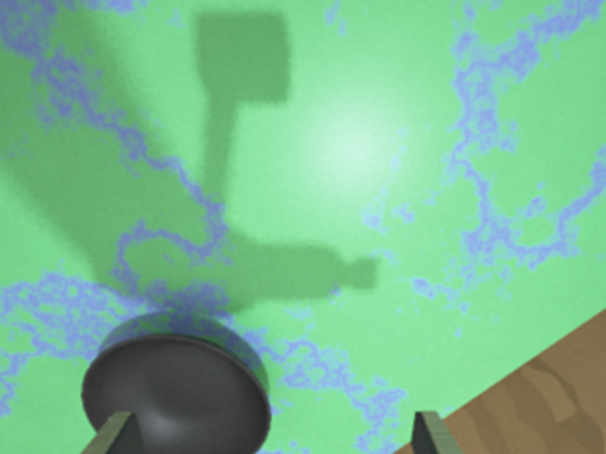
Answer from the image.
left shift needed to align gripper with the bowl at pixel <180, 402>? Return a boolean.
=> true
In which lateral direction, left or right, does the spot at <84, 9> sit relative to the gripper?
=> left
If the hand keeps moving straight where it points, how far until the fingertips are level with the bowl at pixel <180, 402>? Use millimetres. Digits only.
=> 138
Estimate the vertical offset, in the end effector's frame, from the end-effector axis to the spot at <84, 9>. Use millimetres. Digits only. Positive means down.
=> -162
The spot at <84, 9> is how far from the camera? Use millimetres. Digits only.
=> 182
